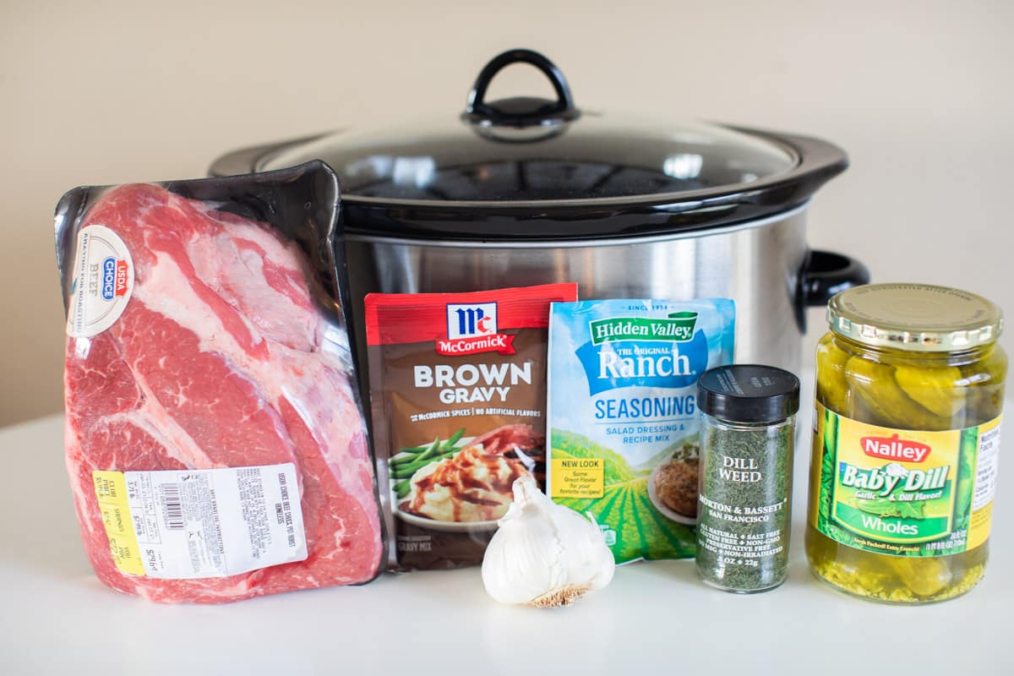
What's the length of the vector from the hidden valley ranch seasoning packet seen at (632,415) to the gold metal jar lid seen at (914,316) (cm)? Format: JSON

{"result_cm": 14.6}

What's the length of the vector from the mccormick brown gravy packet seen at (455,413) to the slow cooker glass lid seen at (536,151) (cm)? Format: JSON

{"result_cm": 15.0}

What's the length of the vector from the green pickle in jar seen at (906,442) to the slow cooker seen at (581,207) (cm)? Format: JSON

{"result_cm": 18.7}

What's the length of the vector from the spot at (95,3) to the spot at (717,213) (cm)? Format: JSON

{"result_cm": 53.5}

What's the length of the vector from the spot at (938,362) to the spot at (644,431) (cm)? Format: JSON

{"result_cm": 14.9}

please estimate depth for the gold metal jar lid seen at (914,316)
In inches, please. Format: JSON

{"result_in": 27.3}

